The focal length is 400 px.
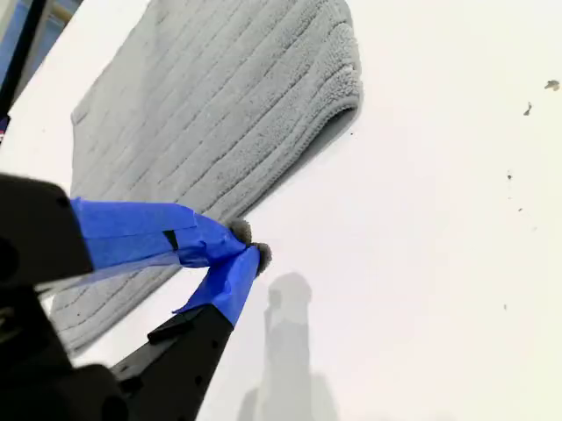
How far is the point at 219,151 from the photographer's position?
219 mm

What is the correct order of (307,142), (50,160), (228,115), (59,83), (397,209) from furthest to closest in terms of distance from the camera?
(59,83) > (50,160) > (228,115) > (307,142) > (397,209)

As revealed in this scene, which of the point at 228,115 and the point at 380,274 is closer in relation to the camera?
the point at 380,274

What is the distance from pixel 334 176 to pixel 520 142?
6.6 cm

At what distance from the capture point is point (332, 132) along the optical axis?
16.7 cm

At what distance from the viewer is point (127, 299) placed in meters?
0.237

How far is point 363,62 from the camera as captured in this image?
0.547 feet

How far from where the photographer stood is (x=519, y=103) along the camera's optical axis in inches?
4.55

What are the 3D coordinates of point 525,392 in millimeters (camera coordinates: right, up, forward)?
(57, -43, 94)

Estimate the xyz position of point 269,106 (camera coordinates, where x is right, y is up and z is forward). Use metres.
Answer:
(-0.008, 0.052, 0.200)

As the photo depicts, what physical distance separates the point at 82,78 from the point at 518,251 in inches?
21.06

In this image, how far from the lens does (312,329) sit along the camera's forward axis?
14.4 centimetres

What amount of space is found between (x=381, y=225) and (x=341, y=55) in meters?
0.084

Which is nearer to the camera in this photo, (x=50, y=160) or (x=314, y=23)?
(x=314, y=23)

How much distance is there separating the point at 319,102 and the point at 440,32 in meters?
0.054

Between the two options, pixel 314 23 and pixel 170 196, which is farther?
pixel 170 196

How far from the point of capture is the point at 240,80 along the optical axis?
0.752 feet

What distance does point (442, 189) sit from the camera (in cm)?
12.4

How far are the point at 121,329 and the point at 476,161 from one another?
0.701 feet

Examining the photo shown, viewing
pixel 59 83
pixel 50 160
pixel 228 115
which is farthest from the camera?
pixel 59 83

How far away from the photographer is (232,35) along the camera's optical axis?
0.257 metres

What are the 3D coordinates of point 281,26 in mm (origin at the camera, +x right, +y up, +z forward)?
(-2, 100, 216)

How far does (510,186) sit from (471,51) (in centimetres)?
5.1
